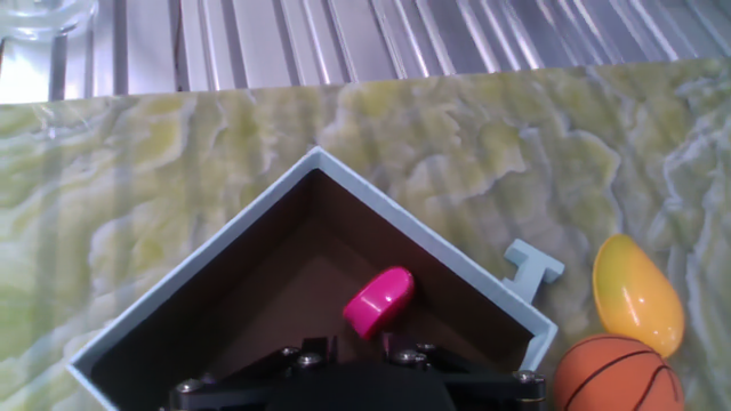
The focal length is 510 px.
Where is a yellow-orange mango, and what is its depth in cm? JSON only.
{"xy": [635, 293], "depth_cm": 29.8}
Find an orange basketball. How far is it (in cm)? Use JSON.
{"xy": [616, 375], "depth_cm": 24.3}
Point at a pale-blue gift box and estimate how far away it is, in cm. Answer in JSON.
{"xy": [191, 262], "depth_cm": 22.8}
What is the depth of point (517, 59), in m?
0.43
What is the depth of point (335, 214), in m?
0.30
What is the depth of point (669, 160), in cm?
39.8
